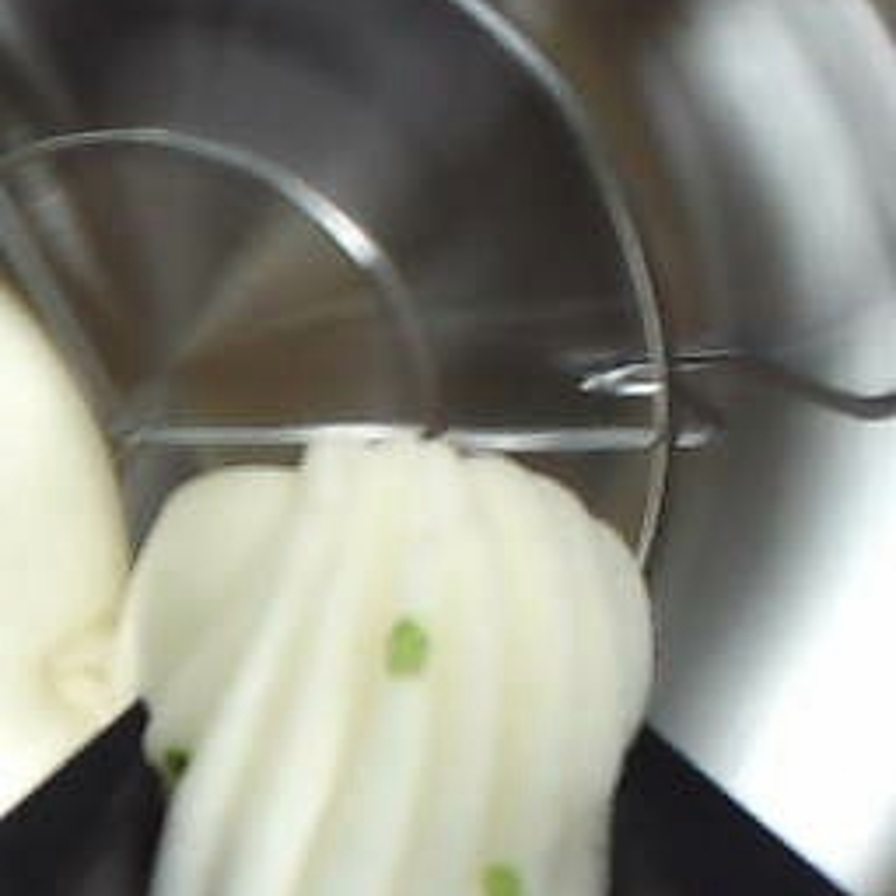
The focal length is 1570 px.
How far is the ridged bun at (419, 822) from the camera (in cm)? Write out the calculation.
Real span ≈ 2.9 cm
Opposite edges: (166, 822), (610, 822)
Span in pixels = 610 - 166 = 444 px
Distance from the camera = focal length * real span / span in pixels = 1570 * 2.9 / 444 = 10.3 cm
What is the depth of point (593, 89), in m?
0.220
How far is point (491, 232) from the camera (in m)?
0.225
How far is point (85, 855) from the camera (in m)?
0.095
